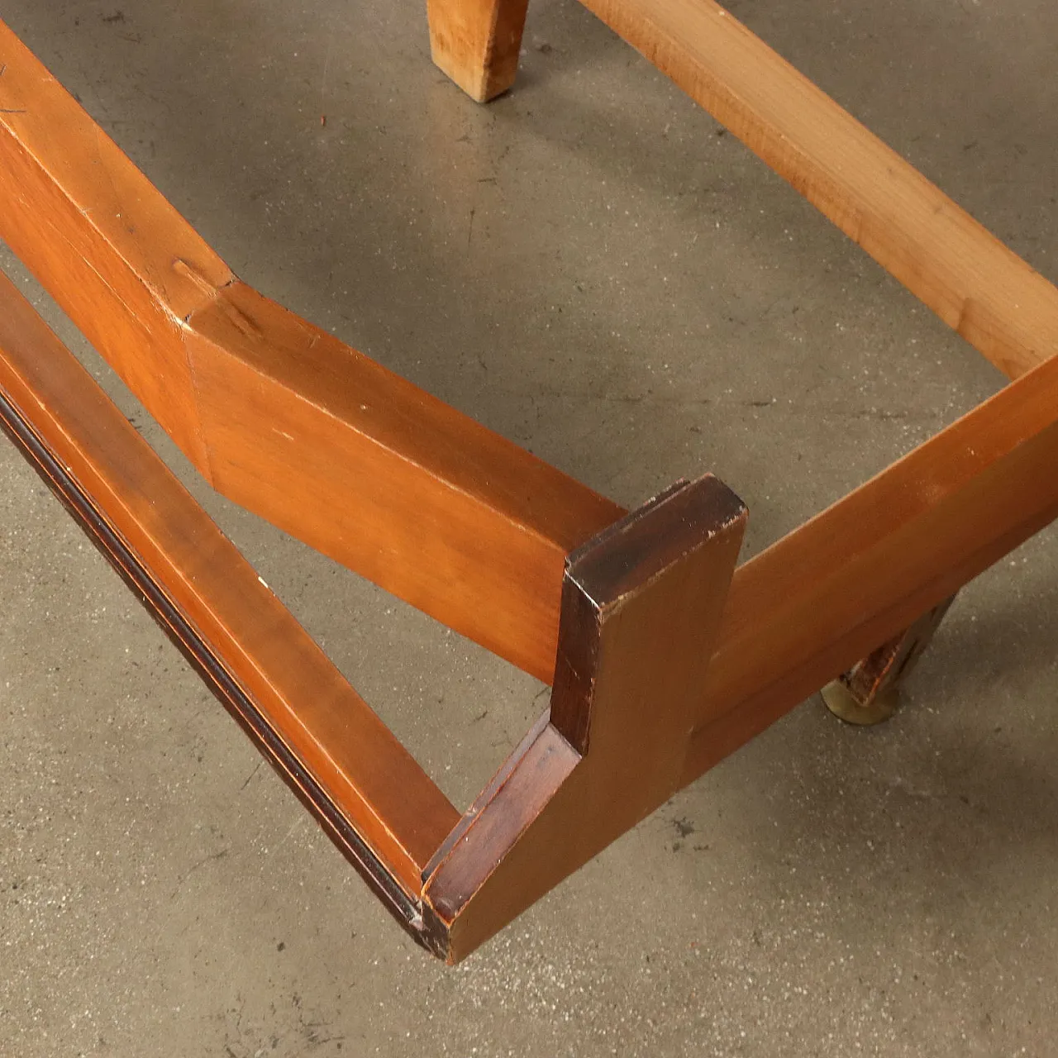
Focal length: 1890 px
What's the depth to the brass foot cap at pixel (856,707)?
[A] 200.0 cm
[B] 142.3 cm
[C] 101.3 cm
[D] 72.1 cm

[C]

